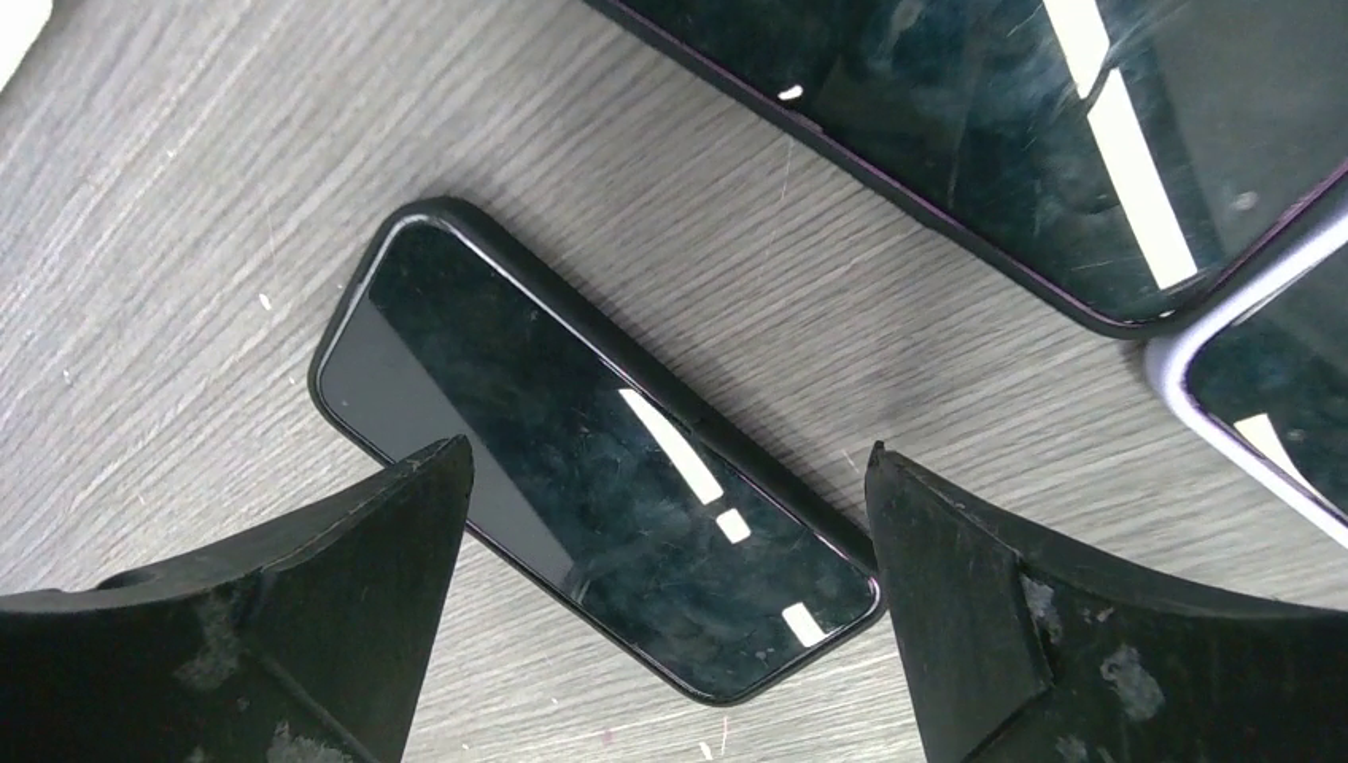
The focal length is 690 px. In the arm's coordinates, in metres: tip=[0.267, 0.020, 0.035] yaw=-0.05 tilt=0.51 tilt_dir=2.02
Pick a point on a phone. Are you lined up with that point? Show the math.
Phone: at (633, 504)
Spot straight below the gripper: (680, 430)
Error right in the picture ≈ -0.013 m
Error up in the picture ≈ -0.025 m
Picture right, in the arm's axes = (cos(yaw), sin(yaw)) = (cos(-0.05), sin(-0.05)) = (0.999, -0.050)
Picture up, in the arm's axes = (-sin(yaw), cos(yaw)) = (0.050, 0.999)
Move = error right × picture right + error up × picture up = -0.013 × (0.999, -0.050) + (-0.025) × (0.050, 0.999) = (-0.014, -0.024) m
Target = tip + move = (0.267, 0.020) + (-0.014, -0.024) = (0.253, -0.004) m
Length of the move = √((-0.014)² + (-0.024)²) = 0.028 m
Lined up (within 0.02 m)? 0.028 ≥ 0.02, so no
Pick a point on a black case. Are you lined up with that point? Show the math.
Black case: at (452, 213)
Spot straight below the gripper: (680, 430)
Error right in the picture ≈ -0.052 m
Error up in the picture ≈ 0.047 m
Picture right, in the arm's axes = (cos(yaw), sin(yaw)) = (cos(-0.05), sin(-0.05)) = (0.999, -0.050)
Picture up, in the arm's axes = (-sin(yaw), cos(yaw)) = (0.050, 0.999)
Move = error right × picture right + error up × picture up = -0.052 × (0.999, -0.050) + 0.047 × (0.050, 0.999) = (-0.050, 0.050) m
Target = tip + move = (0.267, 0.020) + (-0.050, 0.050) = (0.217, 0.070) m
Length of the move = √((-0.050)² + 0.050²) = 0.071 m
Lined up (within 0.02 m)? 0.071 ≥ 0.02, so no
